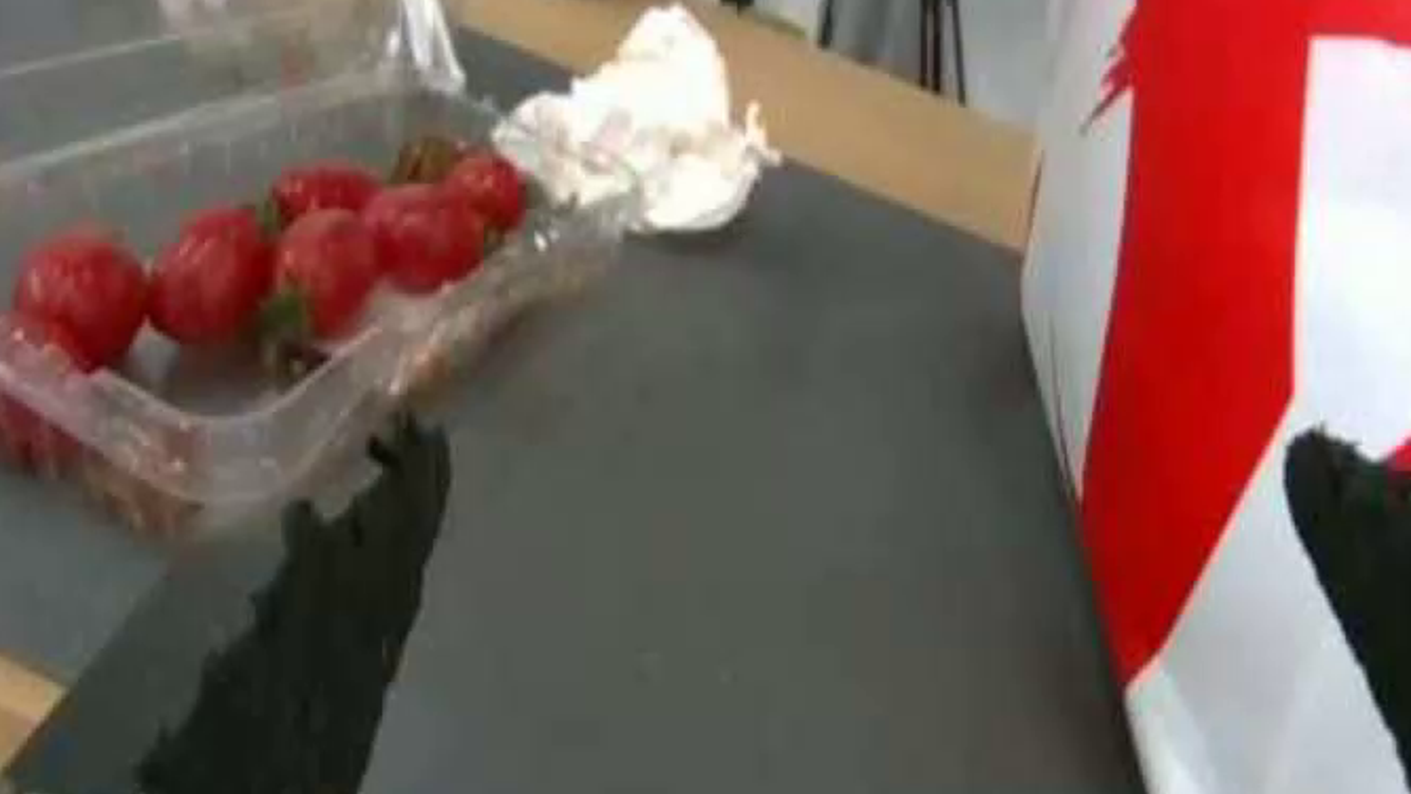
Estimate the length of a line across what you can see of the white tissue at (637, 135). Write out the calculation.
Physical size ≈ 7.5 cm
Opposite edges: (593, 75), (705, 228)
Size in pixels = √((705 - 593)² + (228 - 75)²) = 190 px
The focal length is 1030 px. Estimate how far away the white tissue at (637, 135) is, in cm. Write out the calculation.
Depth = focal length · physical size / size in pixels = 1030 · 7.5 / 190 = 40.7 cm
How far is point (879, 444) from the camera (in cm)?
35.1
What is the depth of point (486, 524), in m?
0.263
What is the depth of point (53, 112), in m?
0.348
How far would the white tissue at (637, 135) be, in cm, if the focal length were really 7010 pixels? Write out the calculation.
Depth = focal length · physical size / size in pixels = 7010 · 7.5 / 190 = 276.7 cm
